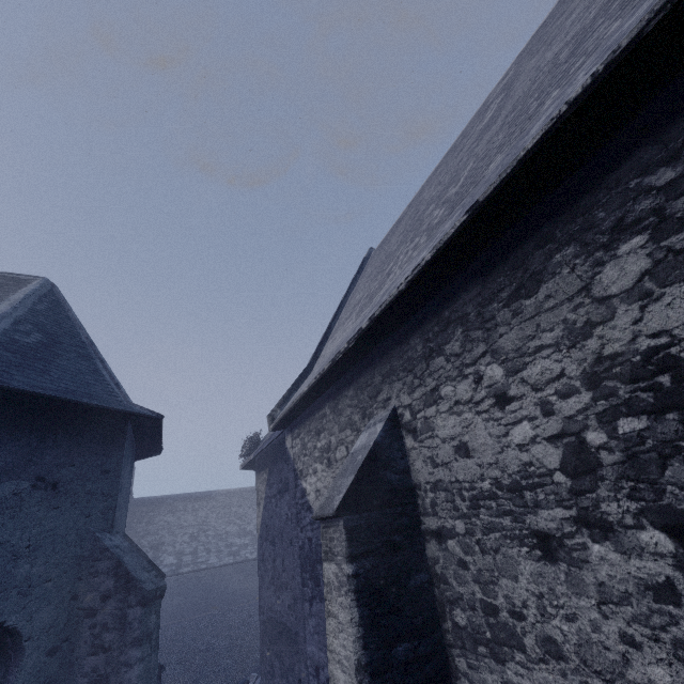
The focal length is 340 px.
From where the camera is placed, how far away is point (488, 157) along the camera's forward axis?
4875 millimetres

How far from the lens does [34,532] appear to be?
219 inches

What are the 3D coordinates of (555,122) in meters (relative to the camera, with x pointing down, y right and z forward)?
(-1.49, 1.45, 2.32)

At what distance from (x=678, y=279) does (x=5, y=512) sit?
850cm

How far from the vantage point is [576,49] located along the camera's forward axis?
396cm

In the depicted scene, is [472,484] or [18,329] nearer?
[472,484]

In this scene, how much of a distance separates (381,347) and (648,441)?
316cm

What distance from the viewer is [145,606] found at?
19.2 ft

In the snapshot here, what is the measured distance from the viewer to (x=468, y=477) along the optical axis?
3.33m

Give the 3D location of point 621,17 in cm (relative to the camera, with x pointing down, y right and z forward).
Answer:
(-308, 265, 325)

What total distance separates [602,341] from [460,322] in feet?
4.45

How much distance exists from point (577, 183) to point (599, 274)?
0.76 meters

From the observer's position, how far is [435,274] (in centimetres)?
364

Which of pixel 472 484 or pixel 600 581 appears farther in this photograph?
pixel 472 484

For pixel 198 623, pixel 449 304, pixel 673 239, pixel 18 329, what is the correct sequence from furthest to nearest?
pixel 198 623, pixel 18 329, pixel 449 304, pixel 673 239

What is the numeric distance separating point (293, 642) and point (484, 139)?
12.1 metres

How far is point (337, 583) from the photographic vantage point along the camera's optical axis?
349 centimetres

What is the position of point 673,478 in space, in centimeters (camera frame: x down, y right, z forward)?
(79, 193, 199)

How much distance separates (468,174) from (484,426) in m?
4.18

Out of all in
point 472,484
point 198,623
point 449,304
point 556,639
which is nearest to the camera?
point 556,639

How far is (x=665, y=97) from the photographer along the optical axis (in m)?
2.18

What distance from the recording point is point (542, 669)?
256 centimetres
